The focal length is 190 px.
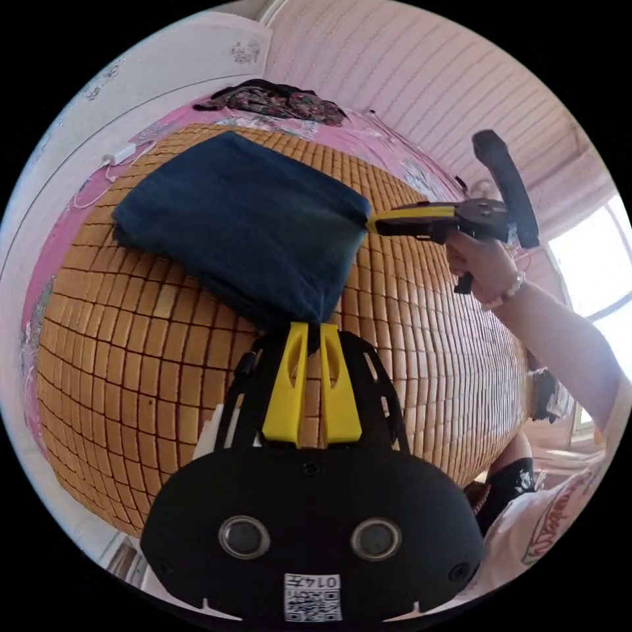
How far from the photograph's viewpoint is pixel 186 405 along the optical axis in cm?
15.1

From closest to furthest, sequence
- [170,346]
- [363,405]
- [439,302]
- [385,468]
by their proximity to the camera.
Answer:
[385,468], [363,405], [170,346], [439,302]

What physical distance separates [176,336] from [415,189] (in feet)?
2.60

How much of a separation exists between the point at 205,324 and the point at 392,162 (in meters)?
0.86

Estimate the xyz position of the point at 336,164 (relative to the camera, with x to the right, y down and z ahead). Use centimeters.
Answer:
(4.7, -40.8, 37.4)

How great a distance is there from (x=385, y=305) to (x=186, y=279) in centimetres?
27.8

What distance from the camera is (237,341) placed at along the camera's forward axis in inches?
7.43

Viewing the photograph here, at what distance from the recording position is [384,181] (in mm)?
429

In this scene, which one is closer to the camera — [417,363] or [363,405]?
[363,405]

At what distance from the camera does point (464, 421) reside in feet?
0.91

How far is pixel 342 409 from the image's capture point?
2.70 inches

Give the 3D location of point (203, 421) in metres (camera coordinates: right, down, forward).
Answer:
(-0.114, 0.099, 0.149)

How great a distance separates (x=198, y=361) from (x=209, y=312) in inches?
2.19

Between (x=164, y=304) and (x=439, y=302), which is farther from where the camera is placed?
(x=439, y=302)

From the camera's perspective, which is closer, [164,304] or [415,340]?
[164,304]

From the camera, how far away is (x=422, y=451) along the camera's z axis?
226 millimetres

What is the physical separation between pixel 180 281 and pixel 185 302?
1.16 inches

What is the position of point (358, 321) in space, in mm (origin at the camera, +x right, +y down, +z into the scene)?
(55, -1, 247)

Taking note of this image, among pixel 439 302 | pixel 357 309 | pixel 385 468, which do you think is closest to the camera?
pixel 385 468

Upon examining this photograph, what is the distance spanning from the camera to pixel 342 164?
0.39 metres

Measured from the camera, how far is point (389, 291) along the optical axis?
0.29 m

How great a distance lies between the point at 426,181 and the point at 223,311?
1012 millimetres

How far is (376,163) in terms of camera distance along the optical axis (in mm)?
471
